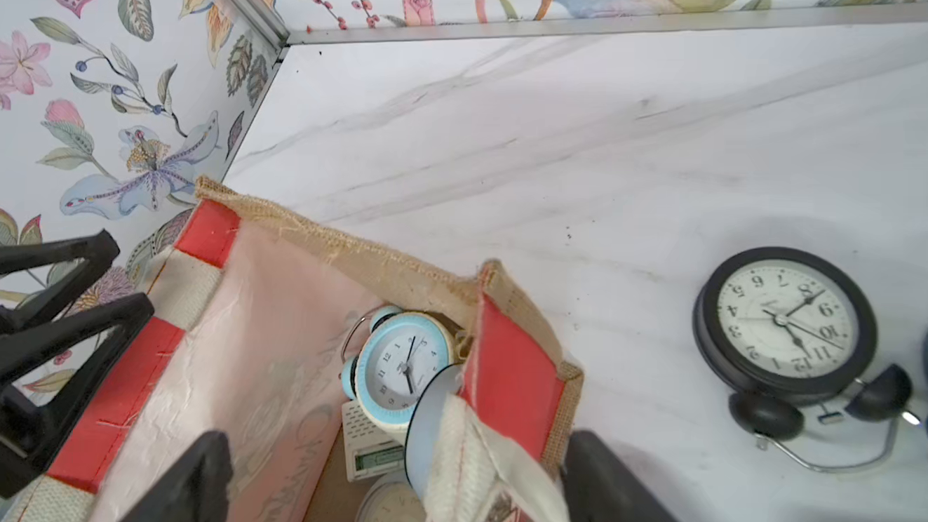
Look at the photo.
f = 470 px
The bag @ (262, 285) - right of the hand or not? Write 1 for yes and 0 for no.
0
Guess how far the bag @ (262, 285) is from the lens. Round it.
From the lens, the bag @ (262, 285) is about 12 in away.
Along the line the hand is pointing, how far ahead of the fingertips does the blue-rimmed alarm clock @ (407, 352) lie? Round it.
Depth-wise, along the approach, the blue-rimmed alarm clock @ (407, 352) lies in front of the fingers by 8 in.
